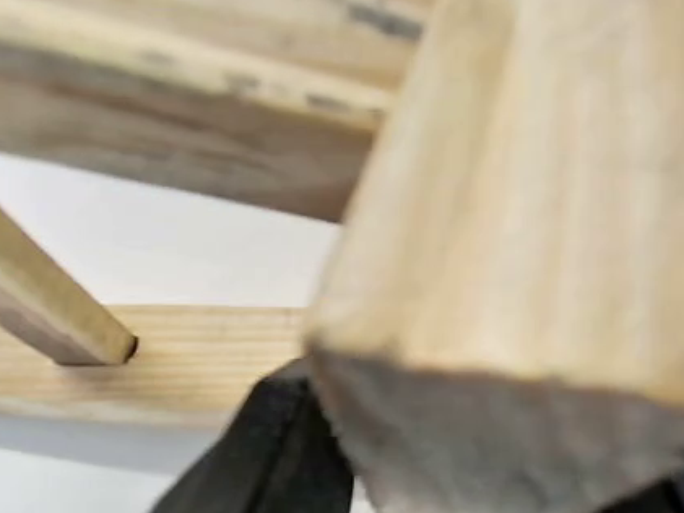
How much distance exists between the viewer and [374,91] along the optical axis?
2.41 inches

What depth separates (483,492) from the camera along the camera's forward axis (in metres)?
0.064

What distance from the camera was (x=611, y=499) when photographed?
0.183 ft

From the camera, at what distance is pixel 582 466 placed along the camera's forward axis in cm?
5.3

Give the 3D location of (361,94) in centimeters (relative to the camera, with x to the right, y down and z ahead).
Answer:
(0.3, -1.8, 6.1)

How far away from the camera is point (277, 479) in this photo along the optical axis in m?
0.059

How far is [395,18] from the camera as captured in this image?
0.066 metres

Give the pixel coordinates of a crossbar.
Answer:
[5, 283]

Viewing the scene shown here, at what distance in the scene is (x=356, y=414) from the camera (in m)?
0.055

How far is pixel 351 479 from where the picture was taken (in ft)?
0.264
